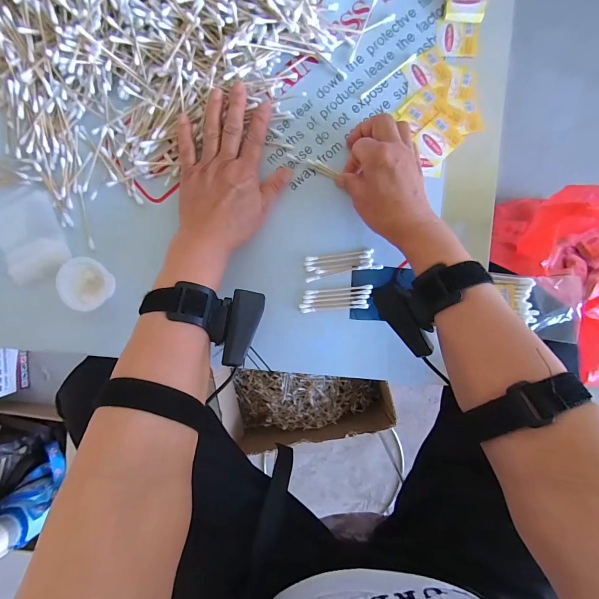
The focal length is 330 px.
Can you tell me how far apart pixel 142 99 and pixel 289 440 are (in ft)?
2.096

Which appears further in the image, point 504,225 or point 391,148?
point 504,225

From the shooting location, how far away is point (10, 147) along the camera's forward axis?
14.17 inches

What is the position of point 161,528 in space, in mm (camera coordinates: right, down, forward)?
(-83, 138, 197)

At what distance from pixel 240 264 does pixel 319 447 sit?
0.641 meters

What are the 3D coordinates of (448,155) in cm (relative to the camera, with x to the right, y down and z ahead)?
(16.2, -15.6, 35.5)

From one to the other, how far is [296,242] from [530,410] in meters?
0.254

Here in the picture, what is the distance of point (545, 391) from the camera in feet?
0.682

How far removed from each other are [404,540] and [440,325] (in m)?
0.253

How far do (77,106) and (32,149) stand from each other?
0.067 meters

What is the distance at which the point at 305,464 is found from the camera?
0.820 metres

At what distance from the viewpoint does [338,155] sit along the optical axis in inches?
14.11

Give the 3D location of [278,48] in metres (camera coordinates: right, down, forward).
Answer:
(-0.021, -0.255, 0.333)

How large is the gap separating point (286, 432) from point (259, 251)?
508mm

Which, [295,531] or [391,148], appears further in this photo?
[295,531]

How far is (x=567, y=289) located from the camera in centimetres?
32.4

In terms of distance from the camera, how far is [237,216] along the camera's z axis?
0.322 metres

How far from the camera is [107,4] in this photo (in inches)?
12.42

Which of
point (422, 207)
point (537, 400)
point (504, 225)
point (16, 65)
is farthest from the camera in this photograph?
point (504, 225)

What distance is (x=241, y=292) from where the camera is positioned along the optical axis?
30.3cm

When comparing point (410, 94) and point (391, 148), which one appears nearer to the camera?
point (391, 148)

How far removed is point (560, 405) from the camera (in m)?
0.202

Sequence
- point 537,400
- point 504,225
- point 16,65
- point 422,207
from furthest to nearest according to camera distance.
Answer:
point 504,225
point 16,65
point 422,207
point 537,400
